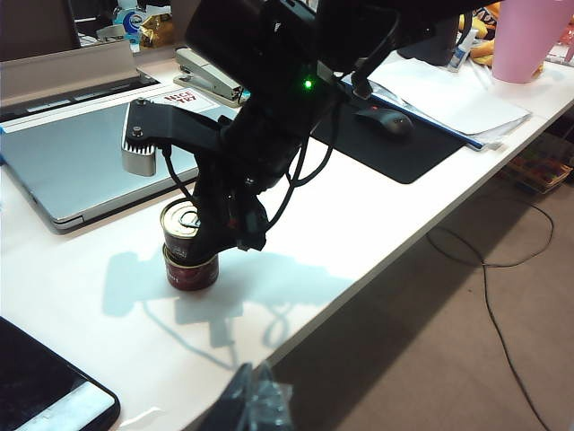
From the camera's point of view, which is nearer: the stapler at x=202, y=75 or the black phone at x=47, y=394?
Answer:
the black phone
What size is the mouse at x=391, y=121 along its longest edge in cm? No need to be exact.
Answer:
9 cm
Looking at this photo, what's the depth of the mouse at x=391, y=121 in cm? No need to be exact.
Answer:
68 cm
